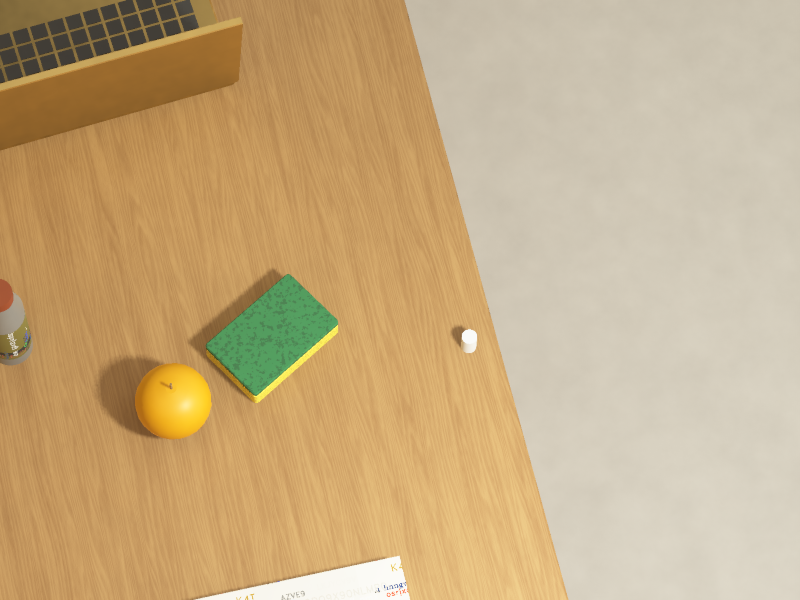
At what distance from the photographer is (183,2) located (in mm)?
2950

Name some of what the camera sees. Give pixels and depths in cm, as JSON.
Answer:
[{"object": "sponge", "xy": [272, 338], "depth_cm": 278.5}]

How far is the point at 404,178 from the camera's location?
9.471 ft

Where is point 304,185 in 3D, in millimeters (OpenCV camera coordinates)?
(-98, -117, 2882)

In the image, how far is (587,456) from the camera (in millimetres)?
3513

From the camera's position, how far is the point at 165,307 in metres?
2.825

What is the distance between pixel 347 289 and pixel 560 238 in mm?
841

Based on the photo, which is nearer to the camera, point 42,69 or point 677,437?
point 42,69

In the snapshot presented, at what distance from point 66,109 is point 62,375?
0.880ft

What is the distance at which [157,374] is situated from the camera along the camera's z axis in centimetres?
272.7

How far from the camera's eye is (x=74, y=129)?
2.900 m

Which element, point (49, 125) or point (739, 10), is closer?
point (49, 125)

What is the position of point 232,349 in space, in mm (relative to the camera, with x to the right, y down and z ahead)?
(-166, 49, 2779)

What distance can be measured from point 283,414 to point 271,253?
0.576 feet

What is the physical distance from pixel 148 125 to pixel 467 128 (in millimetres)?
863

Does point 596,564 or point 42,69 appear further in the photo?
point 596,564

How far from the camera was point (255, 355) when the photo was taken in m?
2.777

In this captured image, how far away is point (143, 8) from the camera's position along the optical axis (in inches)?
116.01
